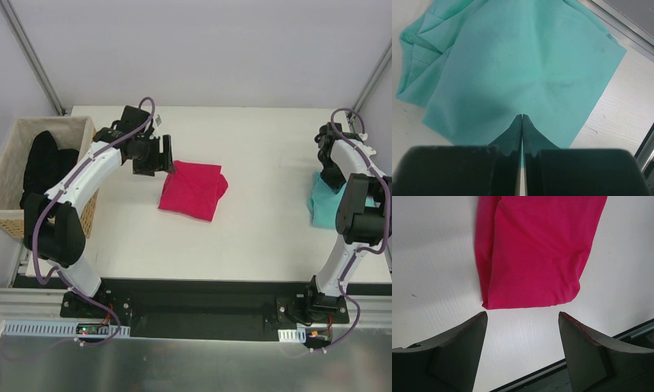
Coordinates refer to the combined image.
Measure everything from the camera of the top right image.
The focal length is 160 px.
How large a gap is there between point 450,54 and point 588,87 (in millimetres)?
157

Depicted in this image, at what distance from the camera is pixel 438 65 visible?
15.7cm

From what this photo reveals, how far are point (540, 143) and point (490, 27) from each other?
114 millimetres

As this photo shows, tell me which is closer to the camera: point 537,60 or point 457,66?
point 457,66

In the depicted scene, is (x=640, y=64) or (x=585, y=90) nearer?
(x=585, y=90)

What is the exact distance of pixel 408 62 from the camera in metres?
0.160

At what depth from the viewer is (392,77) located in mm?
166

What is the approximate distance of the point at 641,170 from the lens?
12.44 inches

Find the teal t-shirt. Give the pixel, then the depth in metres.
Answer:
[515, 61], 0.154 metres

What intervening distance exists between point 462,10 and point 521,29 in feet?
0.210

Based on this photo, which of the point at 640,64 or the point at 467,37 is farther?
the point at 640,64

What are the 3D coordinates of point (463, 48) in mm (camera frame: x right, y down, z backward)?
(-54, -47, -144)

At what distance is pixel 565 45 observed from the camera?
0.569ft

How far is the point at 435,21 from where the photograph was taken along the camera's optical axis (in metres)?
0.150

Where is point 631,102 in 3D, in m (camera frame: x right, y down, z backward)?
(0.177, 0.004, -0.259)

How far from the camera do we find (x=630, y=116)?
267 mm

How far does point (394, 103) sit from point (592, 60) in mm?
229

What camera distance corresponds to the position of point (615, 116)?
0.848 ft
